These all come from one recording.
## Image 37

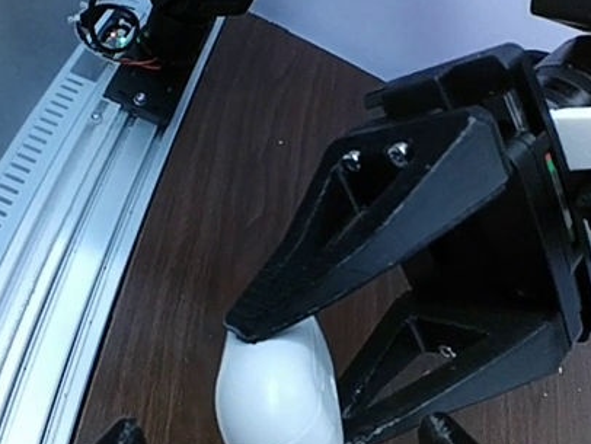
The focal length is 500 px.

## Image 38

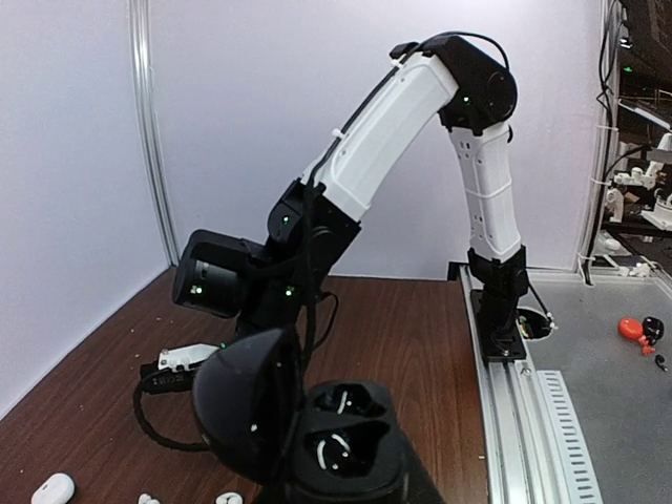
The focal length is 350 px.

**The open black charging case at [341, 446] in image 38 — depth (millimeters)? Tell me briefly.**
Somewhere near 71 millimeters.

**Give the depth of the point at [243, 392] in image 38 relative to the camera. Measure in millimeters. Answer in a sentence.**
The camera is 68 millimeters from the point at [243, 392] in image 38.

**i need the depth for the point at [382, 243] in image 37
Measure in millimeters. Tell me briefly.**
It's 110 millimeters away.

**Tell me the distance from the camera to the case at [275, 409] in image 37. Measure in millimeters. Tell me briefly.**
Somewhere near 97 millimeters.

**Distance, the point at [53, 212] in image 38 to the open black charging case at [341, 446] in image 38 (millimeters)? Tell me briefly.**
roughly 714 millimeters

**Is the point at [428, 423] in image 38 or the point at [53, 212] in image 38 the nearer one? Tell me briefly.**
The nearer one is the point at [428, 423] in image 38.

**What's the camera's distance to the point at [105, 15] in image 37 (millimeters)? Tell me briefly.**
I'd say 482 millimeters.

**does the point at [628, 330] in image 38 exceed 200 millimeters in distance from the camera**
yes

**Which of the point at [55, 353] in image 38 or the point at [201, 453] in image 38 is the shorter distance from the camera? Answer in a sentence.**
The point at [201, 453] in image 38 is closer to the camera.

